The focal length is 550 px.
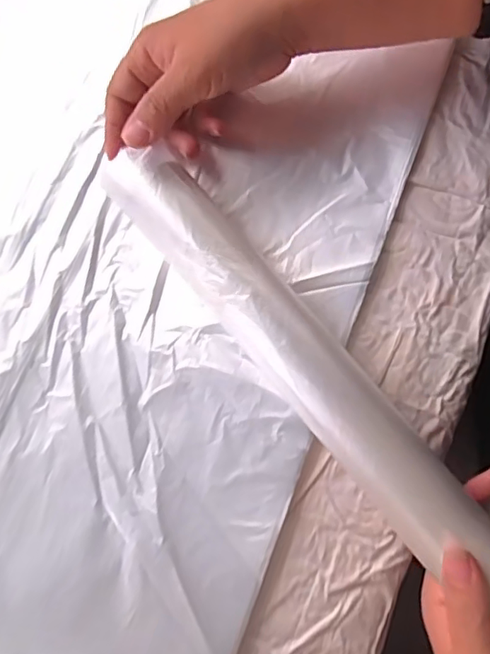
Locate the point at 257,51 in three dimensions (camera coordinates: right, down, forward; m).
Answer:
(0.007, -0.148, 0.273)

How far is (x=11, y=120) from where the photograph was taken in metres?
0.360

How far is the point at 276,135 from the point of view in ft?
1.101

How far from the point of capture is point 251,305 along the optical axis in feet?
0.957

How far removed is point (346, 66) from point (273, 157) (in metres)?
0.077

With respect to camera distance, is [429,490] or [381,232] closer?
[429,490]

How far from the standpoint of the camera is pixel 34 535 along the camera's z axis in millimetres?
337

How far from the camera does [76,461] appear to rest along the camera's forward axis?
33.8 centimetres

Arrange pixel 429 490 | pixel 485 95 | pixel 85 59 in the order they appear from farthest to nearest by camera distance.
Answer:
pixel 85 59 > pixel 485 95 > pixel 429 490

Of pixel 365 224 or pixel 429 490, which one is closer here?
pixel 429 490

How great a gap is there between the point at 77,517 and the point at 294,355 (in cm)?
14.9

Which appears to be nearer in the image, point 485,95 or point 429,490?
point 429,490

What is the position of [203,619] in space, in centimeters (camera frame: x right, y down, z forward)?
(-1.6, 14.4, 32.0)

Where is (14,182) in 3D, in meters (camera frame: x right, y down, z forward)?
(-0.141, -0.095, 0.358)

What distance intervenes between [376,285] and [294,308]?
60mm

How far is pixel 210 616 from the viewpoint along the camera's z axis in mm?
320

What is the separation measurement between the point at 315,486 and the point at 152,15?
31.7 centimetres

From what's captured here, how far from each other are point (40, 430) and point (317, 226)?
19.4cm

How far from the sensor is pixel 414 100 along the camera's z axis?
321 mm

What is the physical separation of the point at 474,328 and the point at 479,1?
18.5 cm

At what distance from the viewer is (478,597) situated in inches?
9.93

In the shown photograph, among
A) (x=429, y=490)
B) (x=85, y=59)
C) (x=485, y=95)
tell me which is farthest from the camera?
(x=85, y=59)

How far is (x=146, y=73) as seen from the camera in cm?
29.6
